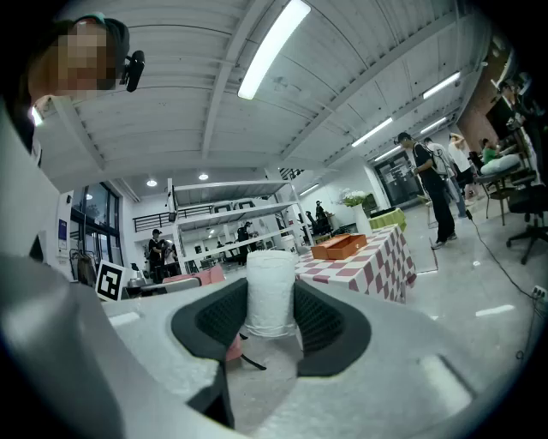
**Question:** Which has the larger distance to the camera, the small white cylinder @ (271, 292) or the spot at pixel (357, 156)?
**Answer:** The spot at pixel (357, 156)

**Question:** Work out which of the spot at pixel (301, 152) and the spot at pixel (168, 154) is closer to the camera.
**Answer:** The spot at pixel (168, 154)

**Question:** Which one is closer to the lens, the spot at pixel (208, 175) or the spot at pixel (271, 246), in this image?
**Answer:** The spot at pixel (208, 175)

**Question:** At what distance from the camera does the spot at pixel (350, 174) appear? No need to be exact.
**Answer:** 4.3 meters

**Question:** How distant is the small white cylinder @ (271, 292) from the spot at pixel (282, 193)? No need to be exact.
**Answer:** 2.8 meters

**Question:** Please give distance of the spot at pixel (208, 175) from the spot at pixel (168, 154). No need to be exact.
**Answer:** 1.9 meters

